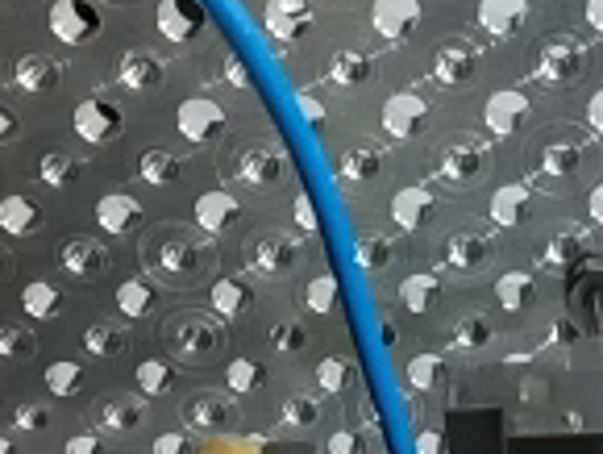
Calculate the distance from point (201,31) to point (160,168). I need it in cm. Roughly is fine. 3 cm.
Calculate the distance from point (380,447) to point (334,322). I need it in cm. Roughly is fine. 3 cm.
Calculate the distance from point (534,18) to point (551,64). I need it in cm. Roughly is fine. 1 cm.
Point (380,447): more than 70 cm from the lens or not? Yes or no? No.
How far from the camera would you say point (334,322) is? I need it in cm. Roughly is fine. 27 cm.
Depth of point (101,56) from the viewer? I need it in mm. 251 mm.
